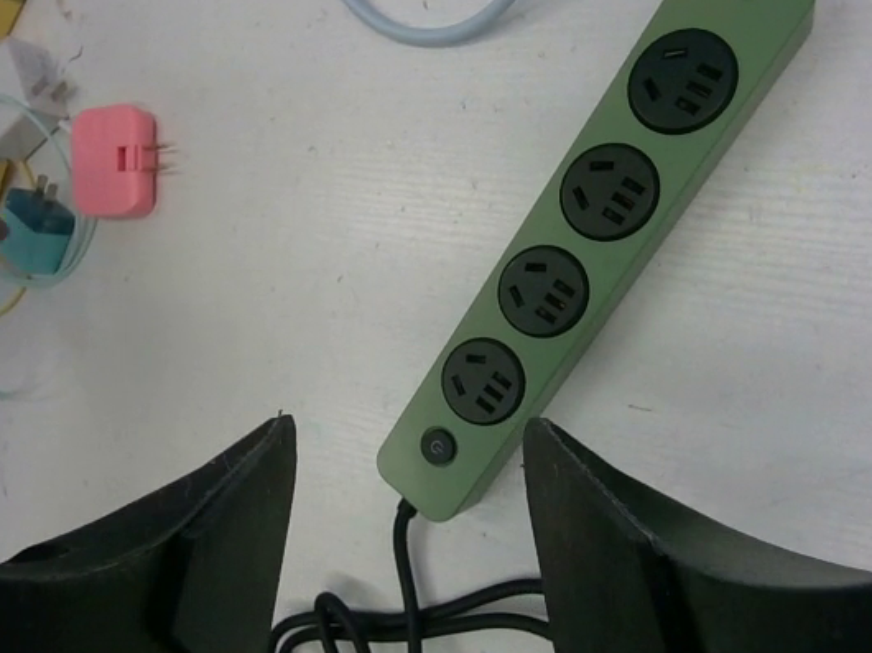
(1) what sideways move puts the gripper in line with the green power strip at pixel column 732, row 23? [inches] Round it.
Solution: Right 4 in
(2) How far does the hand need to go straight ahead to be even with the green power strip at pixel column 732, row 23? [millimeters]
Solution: 146 mm
